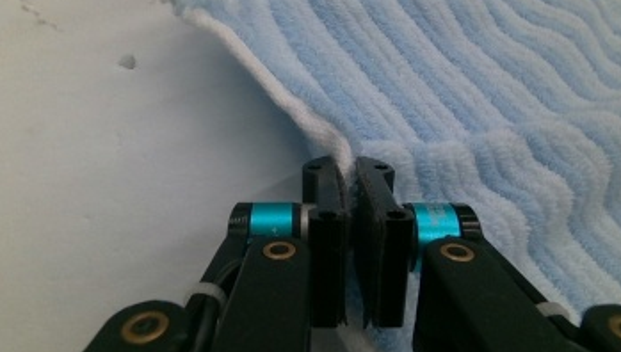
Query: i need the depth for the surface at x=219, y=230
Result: roughly 10.7 cm
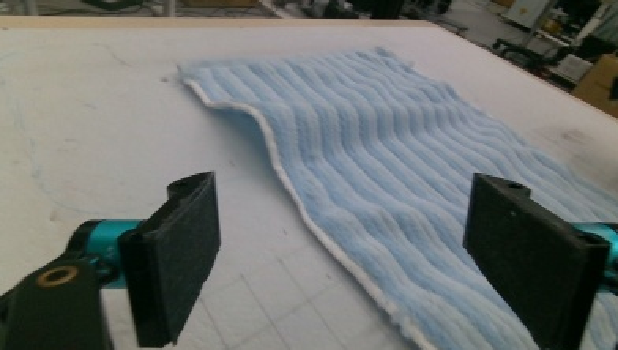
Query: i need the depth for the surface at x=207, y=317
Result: roughly 13.4 cm
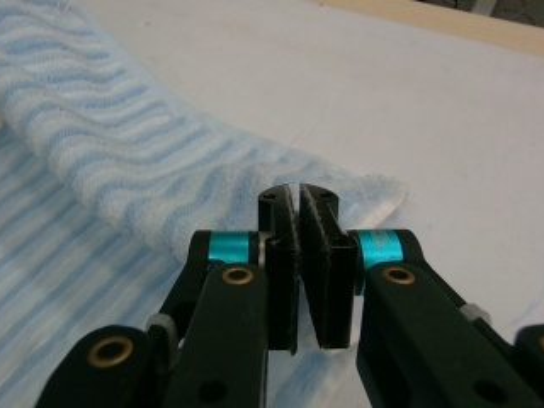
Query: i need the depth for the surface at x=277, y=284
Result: roughly 8.2 cm
